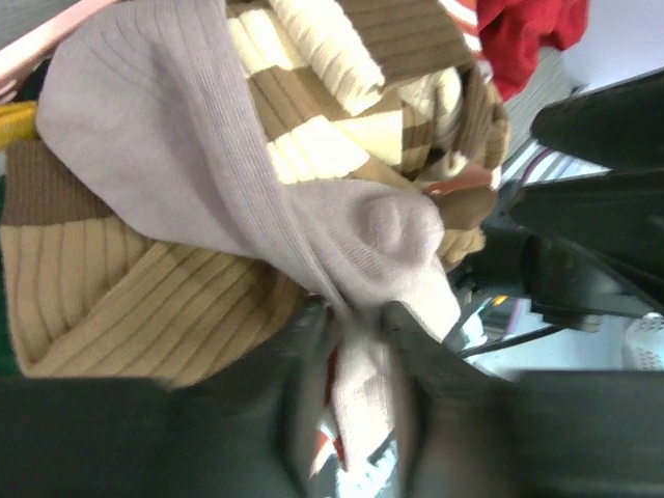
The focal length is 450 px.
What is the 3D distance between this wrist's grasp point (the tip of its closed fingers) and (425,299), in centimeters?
2.5

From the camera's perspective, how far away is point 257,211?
0.415 ft

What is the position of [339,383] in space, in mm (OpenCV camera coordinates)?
(3, 43, 143)

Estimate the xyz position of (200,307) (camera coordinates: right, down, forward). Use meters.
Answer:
(-0.043, 0.019, 0.151)

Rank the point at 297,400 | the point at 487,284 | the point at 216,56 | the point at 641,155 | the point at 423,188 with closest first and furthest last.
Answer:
the point at 297,400
the point at 216,56
the point at 641,155
the point at 423,188
the point at 487,284

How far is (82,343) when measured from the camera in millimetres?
132

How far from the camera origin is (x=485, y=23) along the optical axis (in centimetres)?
34.2

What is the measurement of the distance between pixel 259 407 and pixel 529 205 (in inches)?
3.99

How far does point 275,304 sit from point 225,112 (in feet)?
0.237

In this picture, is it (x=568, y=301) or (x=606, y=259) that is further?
(x=568, y=301)

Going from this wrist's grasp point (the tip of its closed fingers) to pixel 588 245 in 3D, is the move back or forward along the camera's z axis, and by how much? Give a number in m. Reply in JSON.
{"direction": "back", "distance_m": 0.021}

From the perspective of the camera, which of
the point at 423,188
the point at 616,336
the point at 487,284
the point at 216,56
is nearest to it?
the point at 216,56

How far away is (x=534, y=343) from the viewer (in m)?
0.511

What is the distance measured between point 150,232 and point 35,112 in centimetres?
5.6

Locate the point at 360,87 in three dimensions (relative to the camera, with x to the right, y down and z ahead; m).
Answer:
(0.010, -0.054, 0.149)

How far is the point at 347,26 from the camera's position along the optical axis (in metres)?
0.151

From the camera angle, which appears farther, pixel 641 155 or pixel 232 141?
pixel 641 155

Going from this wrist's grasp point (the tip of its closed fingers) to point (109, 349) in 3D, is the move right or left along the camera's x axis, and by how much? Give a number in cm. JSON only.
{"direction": "left", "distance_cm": 7.2}

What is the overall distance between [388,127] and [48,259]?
124 mm

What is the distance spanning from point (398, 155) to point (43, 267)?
5.09 inches

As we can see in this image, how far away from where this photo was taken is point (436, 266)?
0.515 feet

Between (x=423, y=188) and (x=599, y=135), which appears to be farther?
(x=423, y=188)

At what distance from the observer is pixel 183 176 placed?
0.138 meters

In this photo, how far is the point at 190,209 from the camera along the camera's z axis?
14.1 cm

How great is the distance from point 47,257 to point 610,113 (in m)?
0.184

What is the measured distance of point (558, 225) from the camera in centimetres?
12.7

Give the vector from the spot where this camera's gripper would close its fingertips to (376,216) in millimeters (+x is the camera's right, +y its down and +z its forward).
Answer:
(7, -30, 2)
